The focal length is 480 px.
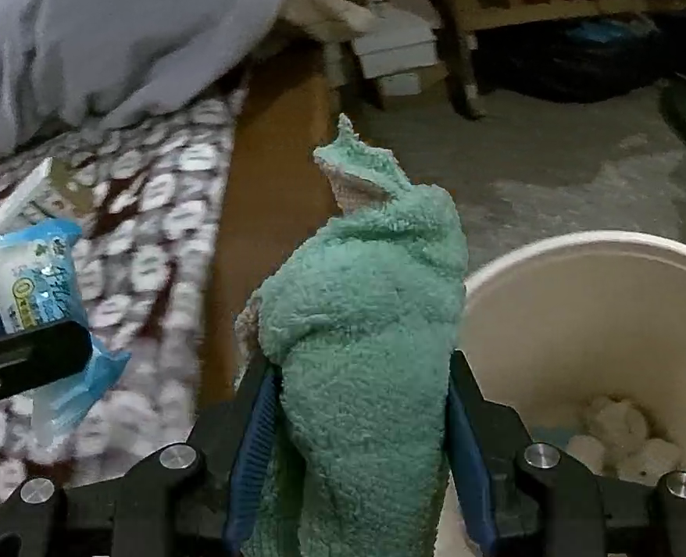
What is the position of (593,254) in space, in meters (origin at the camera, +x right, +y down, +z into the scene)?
(0.165, -0.014, 0.288)

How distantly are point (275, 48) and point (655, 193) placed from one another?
0.699 metres

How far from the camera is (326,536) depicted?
0.312ft

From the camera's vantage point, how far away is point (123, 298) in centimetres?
26.3

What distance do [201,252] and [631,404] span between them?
0.396 m

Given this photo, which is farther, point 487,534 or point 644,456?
point 644,456

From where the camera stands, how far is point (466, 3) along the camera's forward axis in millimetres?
772

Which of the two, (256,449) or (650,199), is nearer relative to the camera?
(256,449)

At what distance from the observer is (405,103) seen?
1027mm

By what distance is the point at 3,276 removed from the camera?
0.136 meters

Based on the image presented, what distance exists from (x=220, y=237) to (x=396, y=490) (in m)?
0.202

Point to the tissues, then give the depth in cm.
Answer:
(627, 439), 37.3 cm

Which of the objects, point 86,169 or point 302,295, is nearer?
point 302,295

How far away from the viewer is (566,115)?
2.907 ft

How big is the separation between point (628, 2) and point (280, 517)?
3.391ft

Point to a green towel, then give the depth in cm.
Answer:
(369, 330), 9.9 cm

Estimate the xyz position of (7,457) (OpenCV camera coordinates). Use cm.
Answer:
(-18.1, 10.1, 20.2)

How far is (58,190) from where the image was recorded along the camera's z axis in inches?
11.19

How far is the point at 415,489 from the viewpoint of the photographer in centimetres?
9.4
